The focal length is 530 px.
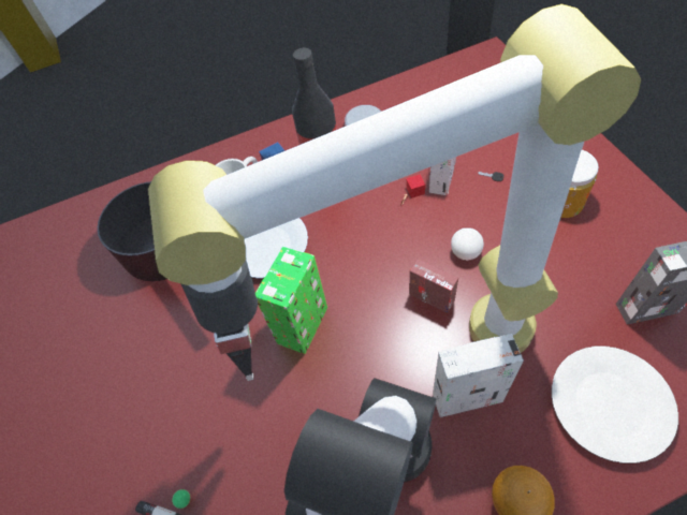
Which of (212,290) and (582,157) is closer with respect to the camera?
(212,290)

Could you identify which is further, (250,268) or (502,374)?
(250,268)

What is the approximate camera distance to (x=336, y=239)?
39.86 inches

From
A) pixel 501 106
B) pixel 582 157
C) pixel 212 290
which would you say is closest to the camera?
pixel 501 106

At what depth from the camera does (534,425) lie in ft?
2.596

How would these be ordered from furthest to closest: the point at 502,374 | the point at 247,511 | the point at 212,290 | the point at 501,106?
the point at 247,511
the point at 502,374
the point at 212,290
the point at 501,106

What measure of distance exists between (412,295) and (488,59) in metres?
0.670

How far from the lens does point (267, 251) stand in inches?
39.68

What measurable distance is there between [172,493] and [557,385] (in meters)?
0.604

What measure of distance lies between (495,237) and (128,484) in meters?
0.741

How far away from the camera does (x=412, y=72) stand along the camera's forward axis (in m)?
1.258

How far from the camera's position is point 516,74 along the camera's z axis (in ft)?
1.400

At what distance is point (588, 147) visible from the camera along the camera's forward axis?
1.078 metres

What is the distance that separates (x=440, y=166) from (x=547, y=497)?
57.2 cm

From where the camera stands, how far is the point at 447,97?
17.19 inches

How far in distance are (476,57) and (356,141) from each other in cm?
95.9

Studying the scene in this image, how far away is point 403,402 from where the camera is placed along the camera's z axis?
2.015ft

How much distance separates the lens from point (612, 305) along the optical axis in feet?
2.902

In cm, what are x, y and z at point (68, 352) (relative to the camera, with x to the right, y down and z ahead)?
(-48.8, 16.9, 93.5)

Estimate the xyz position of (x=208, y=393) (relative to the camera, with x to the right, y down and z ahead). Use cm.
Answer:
(-22.2, 22.4, 86.8)

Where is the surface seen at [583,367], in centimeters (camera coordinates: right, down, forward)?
(37.4, 17.1, 82.2)

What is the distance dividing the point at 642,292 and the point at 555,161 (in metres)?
0.421
